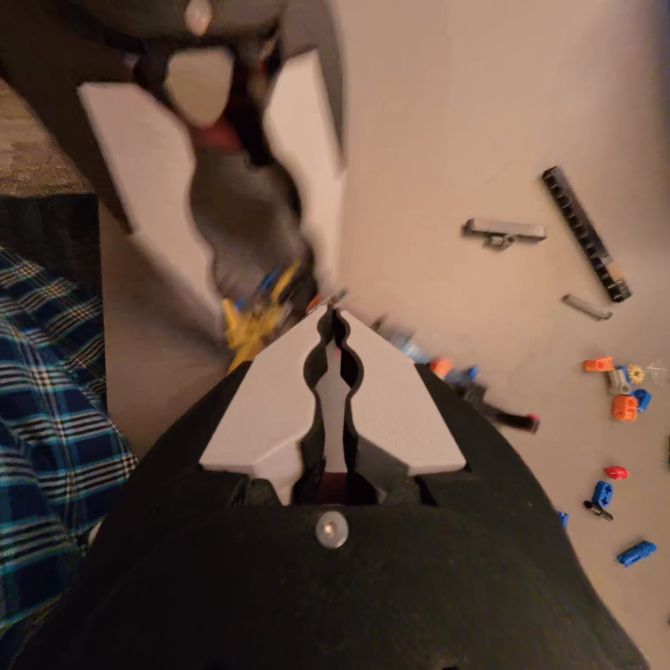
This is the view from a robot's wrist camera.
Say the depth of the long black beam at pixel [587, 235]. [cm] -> Roughly 19.0 centimeters.
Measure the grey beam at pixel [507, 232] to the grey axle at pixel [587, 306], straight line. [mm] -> I get 73 millimeters.
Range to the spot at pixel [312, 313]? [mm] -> Roughly 121 millimeters.
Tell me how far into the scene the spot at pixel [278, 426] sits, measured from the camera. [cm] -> Roughly 7.2 centimeters.
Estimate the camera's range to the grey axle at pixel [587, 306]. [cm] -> That's 18.6 centimeters.
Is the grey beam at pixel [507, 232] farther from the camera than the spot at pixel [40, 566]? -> Yes
